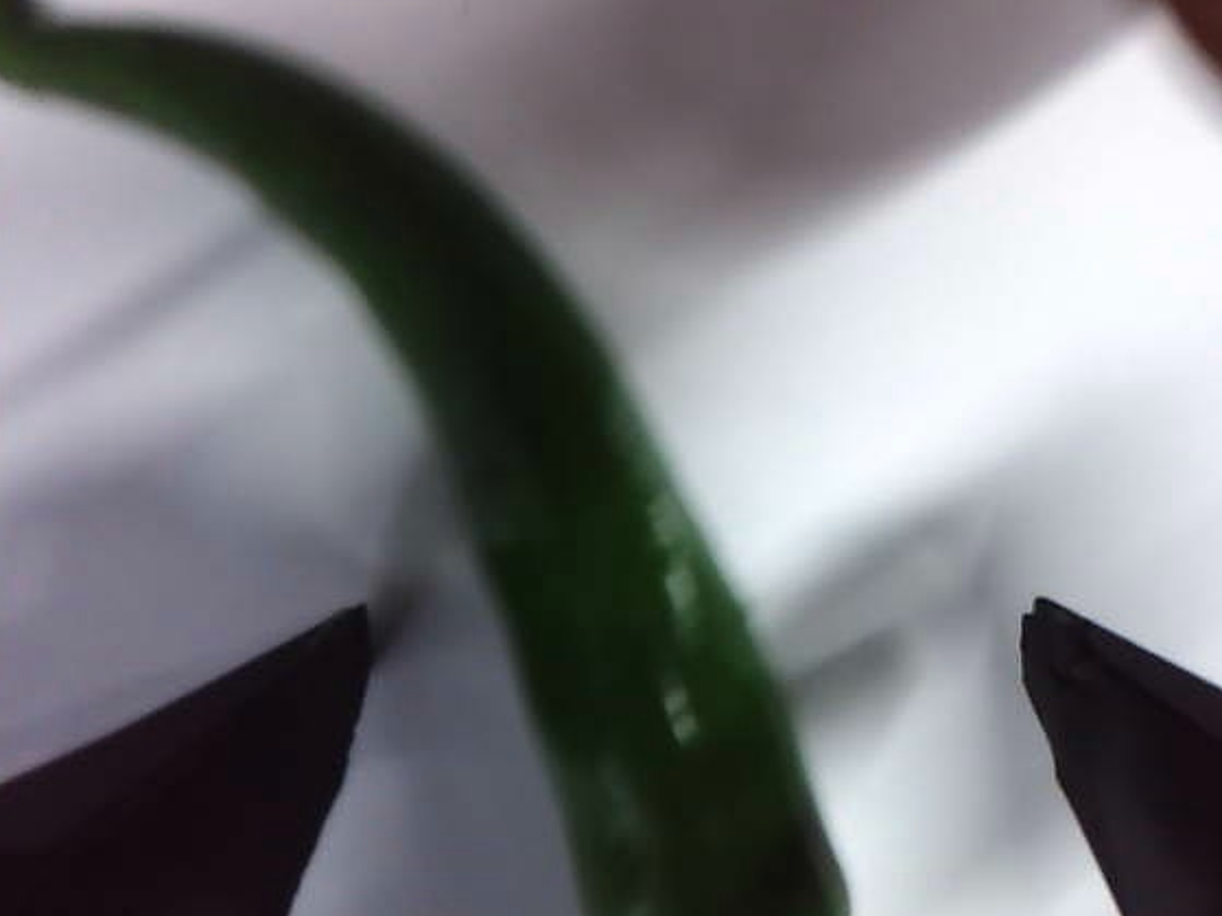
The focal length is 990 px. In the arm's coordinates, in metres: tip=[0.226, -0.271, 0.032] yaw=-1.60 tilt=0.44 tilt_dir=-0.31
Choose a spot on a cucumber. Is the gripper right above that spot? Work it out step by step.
Cucumber: at (576, 545)
Where the gripper would land: (698, 637)
Offset right in the picture ≈ -0.016 m
Offset up in the picture ≈ 0.014 m
Picture right, in the arm's axes = (cos(yaw), sin(yaw)) = (cos(-1.60), sin(-1.60)) = (-0.029, -1.000)
Picture up, in the arm's axes = (-sin(yaw), cos(yaw)) = (1.000, -0.029)
Move = offset right × picture right + offset up × picture up = -0.016 × (-0.029, -1.000) + 0.014 × (1.000, -0.029) = (0.014, 0.016) m
New position = tip + move = (0.226, -0.271) + (0.014, 0.016) = (0.240, -0.255) m
Length of the move = √(0.014² + 0.016²) = 0.021 m
Lined up (within 0.02 m)? 0.021 ≥ 0.02, so no
